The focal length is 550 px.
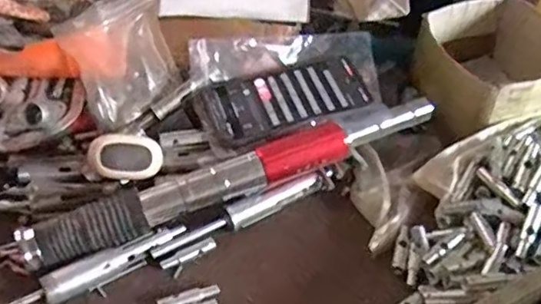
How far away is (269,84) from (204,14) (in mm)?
105

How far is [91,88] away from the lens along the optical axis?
559 millimetres

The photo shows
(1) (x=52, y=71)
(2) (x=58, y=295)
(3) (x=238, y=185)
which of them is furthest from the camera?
(1) (x=52, y=71)

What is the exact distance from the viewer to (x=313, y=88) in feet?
1.87

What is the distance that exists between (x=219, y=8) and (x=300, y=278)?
0.29 m

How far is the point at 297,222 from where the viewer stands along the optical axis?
524 mm

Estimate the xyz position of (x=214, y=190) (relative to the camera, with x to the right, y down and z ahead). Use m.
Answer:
(-0.050, 0.034, 0.499)

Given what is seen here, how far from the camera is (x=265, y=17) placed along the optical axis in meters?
0.61

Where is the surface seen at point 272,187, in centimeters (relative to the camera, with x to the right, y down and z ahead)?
(0.2, 3.4, 52.7)

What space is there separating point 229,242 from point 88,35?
0.776ft

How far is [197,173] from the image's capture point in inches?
19.84

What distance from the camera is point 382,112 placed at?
21.75 inches

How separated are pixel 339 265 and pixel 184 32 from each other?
29.2 cm

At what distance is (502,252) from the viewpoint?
46.1 cm

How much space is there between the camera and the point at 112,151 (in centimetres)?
49.5

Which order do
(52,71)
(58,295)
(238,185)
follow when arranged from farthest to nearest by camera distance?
(52,71), (238,185), (58,295)

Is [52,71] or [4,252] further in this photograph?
[52,71]

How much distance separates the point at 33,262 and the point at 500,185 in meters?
0.41

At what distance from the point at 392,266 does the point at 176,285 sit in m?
0.19

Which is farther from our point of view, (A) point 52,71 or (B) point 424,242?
(A) point 52,71

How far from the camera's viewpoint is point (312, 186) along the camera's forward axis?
21.45 inches

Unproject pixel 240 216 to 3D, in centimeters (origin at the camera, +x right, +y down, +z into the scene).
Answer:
(-2.8, 6.0, 51.2)

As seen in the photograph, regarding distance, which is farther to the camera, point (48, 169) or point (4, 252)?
point (48, 169)
